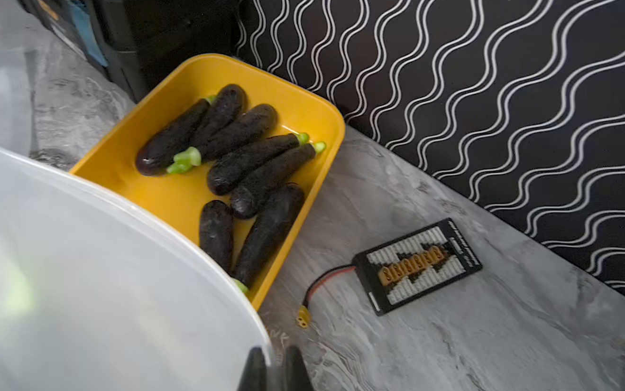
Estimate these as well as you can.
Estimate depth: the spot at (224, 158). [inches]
15.7
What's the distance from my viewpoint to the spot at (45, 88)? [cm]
45.4
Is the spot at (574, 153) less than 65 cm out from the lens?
yes
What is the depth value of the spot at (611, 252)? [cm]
43.7
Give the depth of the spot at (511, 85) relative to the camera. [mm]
369
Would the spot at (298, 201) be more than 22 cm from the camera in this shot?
yes
